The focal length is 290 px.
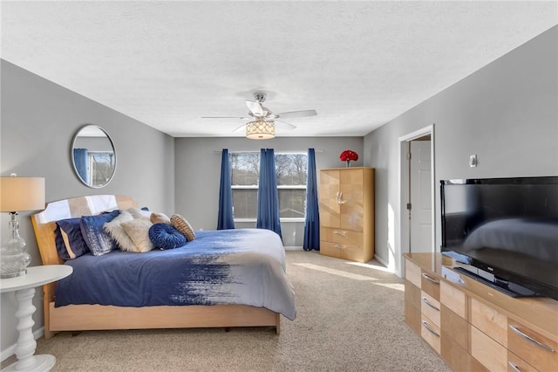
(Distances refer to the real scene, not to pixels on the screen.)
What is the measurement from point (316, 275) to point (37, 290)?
3.32 m

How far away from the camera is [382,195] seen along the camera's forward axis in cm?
514

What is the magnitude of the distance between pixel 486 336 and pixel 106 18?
9.99 ft

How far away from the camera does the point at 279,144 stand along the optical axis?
615 cm

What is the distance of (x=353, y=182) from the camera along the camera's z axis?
5.40 m

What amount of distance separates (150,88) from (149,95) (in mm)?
265

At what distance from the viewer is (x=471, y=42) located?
2068 millimetres

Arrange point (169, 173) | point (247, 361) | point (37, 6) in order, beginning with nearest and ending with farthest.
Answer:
point (37, 6)
point (247, 361)
point (169, 173)

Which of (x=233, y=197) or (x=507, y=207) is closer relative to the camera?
(x=507, y=207)

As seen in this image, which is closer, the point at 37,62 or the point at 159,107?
the point at 37,62

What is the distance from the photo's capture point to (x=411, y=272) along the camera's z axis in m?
2.82

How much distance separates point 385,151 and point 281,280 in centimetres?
325

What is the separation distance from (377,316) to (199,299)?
6.10ft

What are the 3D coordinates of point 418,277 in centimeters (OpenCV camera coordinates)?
(128, 83, 266)

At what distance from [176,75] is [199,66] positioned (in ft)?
1.06

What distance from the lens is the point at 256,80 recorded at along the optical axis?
110 inches

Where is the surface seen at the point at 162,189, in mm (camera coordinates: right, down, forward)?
(-2197, 58, 5492)

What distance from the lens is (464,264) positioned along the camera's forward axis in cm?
243

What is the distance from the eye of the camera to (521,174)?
2113 millimetres

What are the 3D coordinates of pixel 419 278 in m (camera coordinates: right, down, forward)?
(1.28, 0.84, 2.64)

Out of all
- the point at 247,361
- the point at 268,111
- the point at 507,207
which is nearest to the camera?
the point at 507,207

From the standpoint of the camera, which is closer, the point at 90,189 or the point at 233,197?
the point at 90,189

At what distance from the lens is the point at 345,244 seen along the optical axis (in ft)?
17.9
